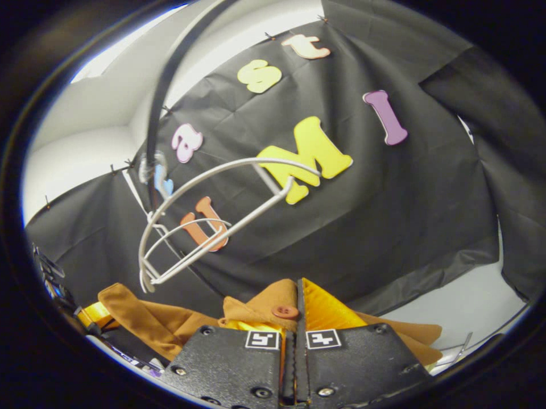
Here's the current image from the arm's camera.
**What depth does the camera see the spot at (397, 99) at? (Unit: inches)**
21.9 in

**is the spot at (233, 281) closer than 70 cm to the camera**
No

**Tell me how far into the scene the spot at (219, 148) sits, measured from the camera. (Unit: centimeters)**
84.2 cm

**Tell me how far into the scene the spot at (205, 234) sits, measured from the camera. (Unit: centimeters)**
99.2 cm

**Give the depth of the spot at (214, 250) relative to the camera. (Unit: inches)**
38.8 in

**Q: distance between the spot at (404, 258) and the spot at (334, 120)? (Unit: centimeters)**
89.2 cm

